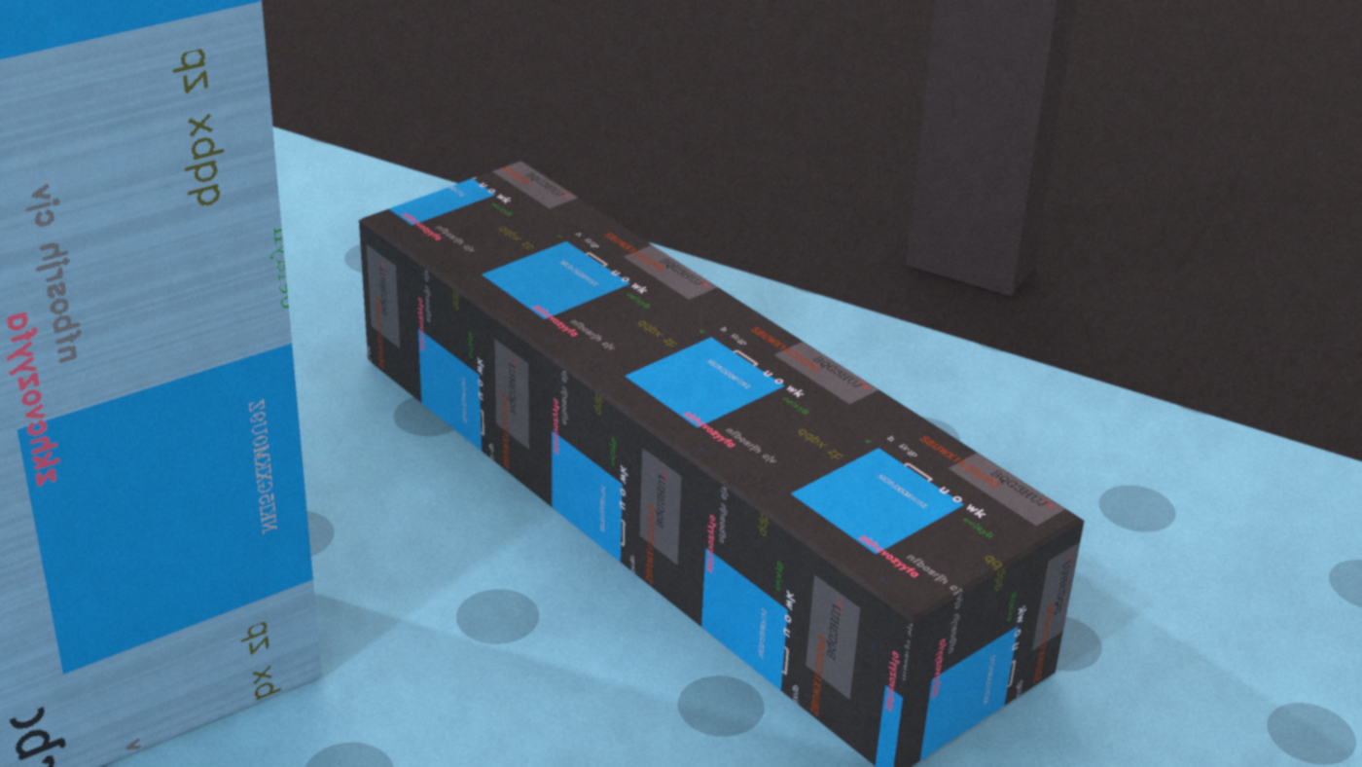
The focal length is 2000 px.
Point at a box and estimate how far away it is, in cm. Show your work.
Pixel: (724, 460)
Edges: (629, 568), (782, 328)
Size in pixels = sqrt((782 - 629)**2 + (568 - 328)**2) = 285 px
Actual size ~ 6.1 cm
Depth = focal length * actual size / size in pixels = 2000 * 6.1 / 285 = 42.8 cm
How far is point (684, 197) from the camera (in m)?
2.341
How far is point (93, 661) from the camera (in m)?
0.358
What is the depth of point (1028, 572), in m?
0.374
